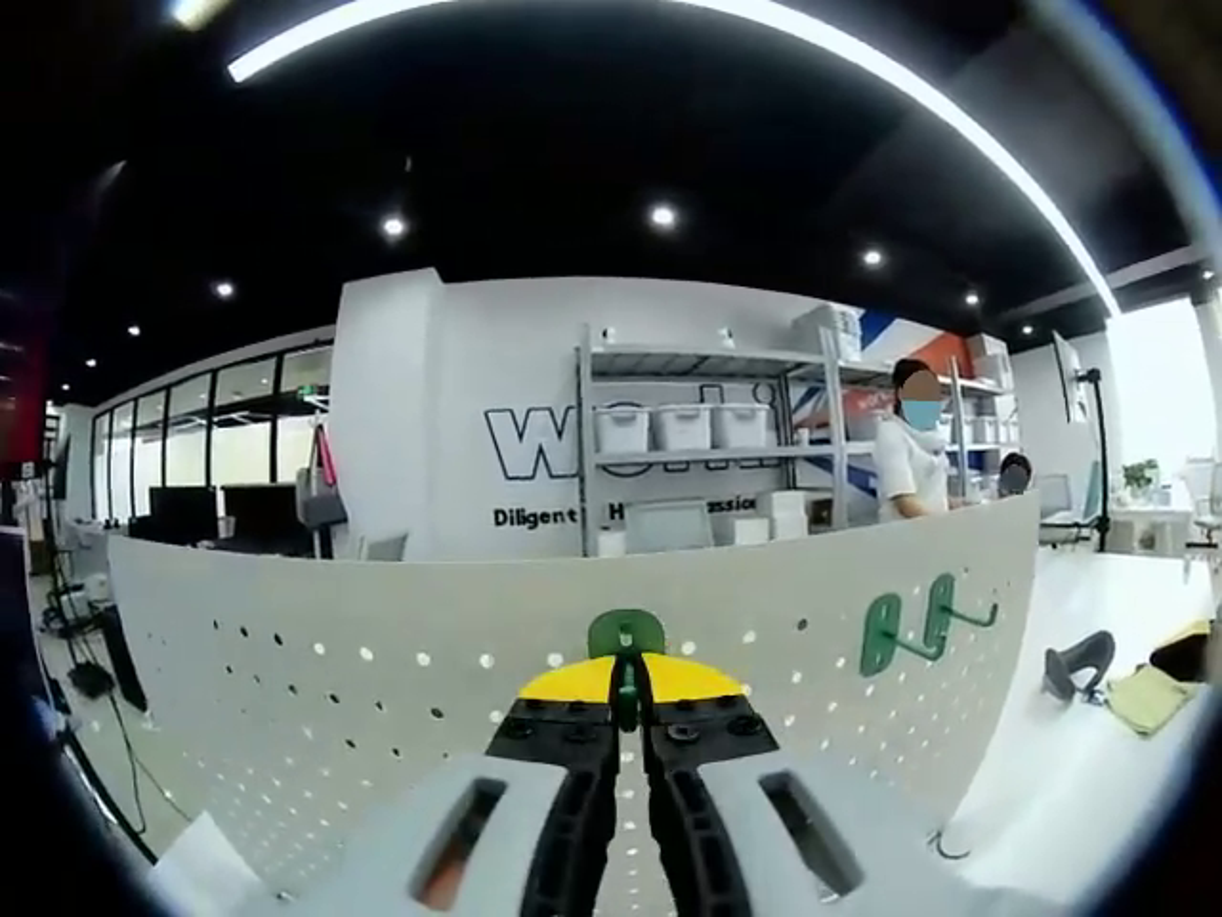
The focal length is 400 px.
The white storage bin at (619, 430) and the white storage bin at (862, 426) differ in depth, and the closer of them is the white storage bin at (619, 430).
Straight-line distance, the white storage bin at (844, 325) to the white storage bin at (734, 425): 1.226 metres.
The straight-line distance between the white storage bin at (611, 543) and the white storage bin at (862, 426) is 2.063 metres.
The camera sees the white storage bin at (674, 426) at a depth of 2.071 metres.
